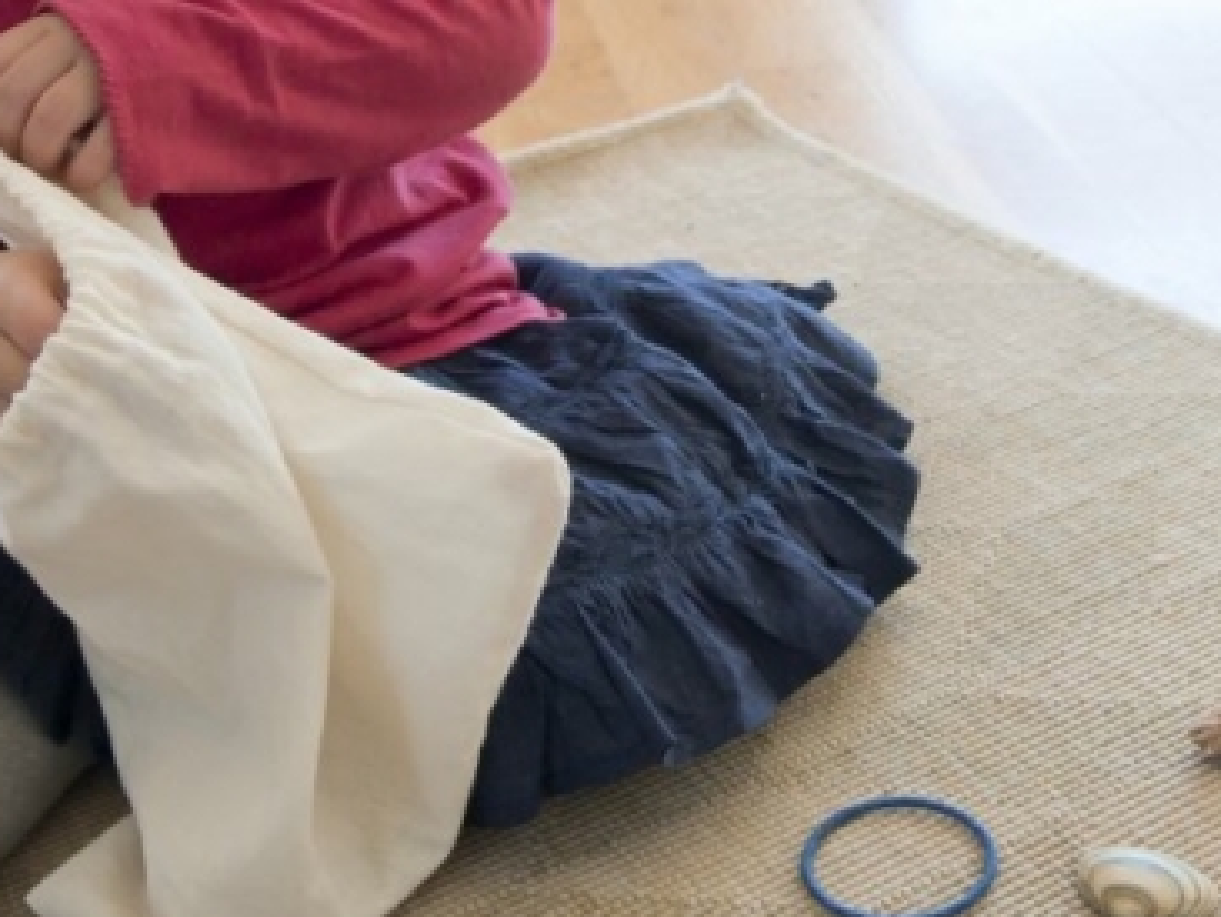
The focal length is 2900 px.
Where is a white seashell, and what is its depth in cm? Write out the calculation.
Location: (1145, 888)
Edges: (1082, 875), (1219, 901)
Apparent size = √((1219 − 1082)² + (901 − 875)²) = 139 px
True size ≈ 4.7 cm
Distance from the camera = focal length × true size / apparent size = 2900 × 4.7 / 139 = 98.1 cm
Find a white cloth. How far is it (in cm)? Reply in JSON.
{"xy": [251, 581], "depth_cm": 91.0}
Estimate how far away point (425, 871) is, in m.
0.994
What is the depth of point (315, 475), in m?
0.916
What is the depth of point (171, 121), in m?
0.948
